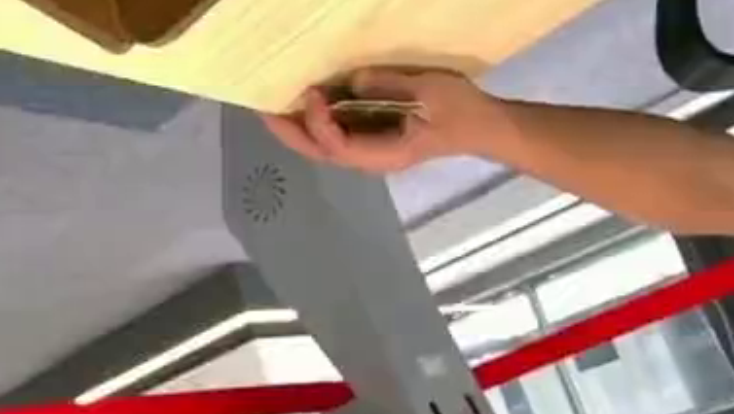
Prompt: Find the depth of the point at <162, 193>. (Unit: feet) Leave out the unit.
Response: 8.1

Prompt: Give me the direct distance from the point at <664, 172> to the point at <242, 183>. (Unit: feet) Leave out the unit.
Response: 2.7

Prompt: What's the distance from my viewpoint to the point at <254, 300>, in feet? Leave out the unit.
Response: 10.7

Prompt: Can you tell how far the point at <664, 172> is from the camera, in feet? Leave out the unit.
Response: 2.0

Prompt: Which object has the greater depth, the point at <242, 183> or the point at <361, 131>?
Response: point at <242, 183>

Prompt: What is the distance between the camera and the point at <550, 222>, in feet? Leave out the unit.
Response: 11.9

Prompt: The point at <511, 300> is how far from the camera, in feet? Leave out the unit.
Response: 14.6

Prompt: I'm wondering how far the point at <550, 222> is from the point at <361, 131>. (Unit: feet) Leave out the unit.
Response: 10.5

